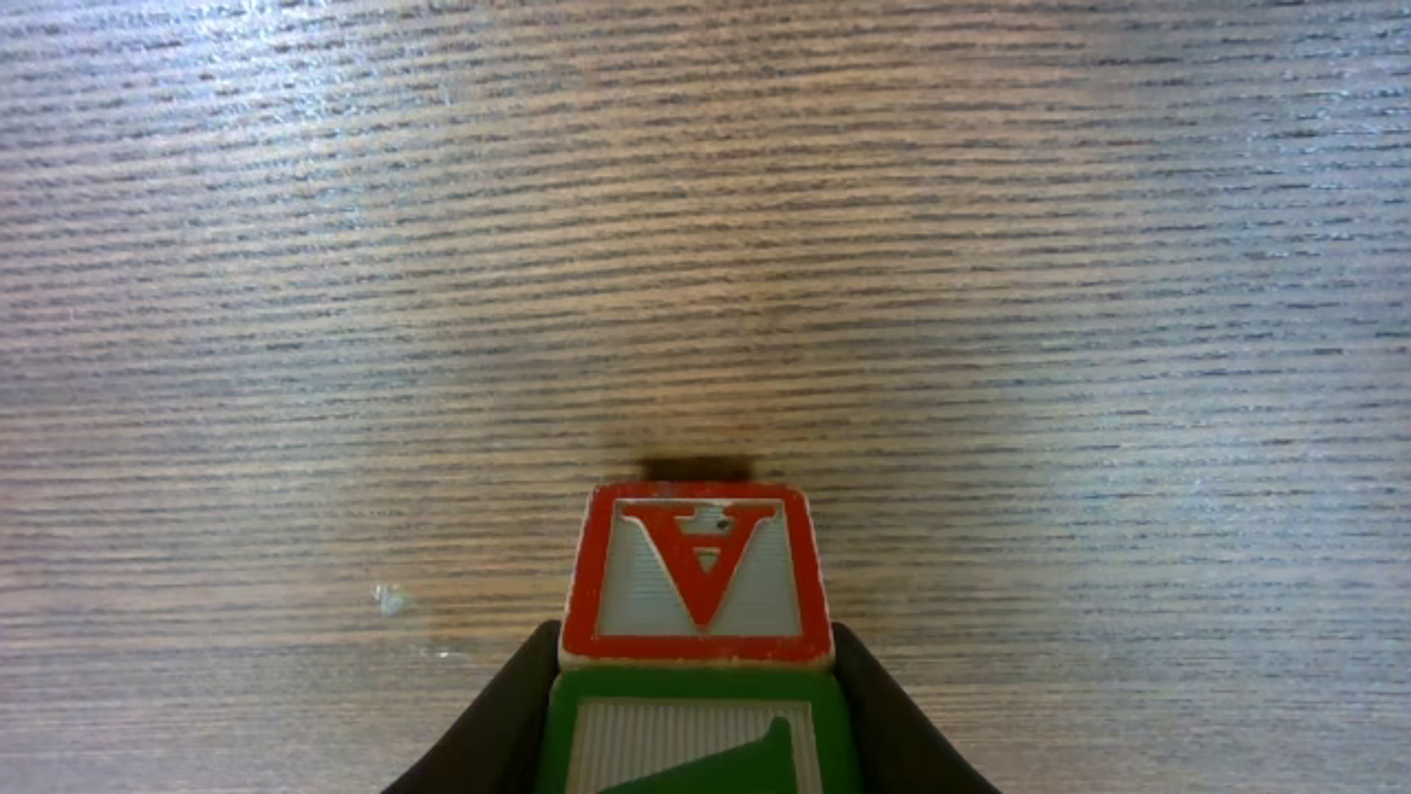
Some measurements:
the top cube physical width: 2.9cm
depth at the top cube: 8.4cm
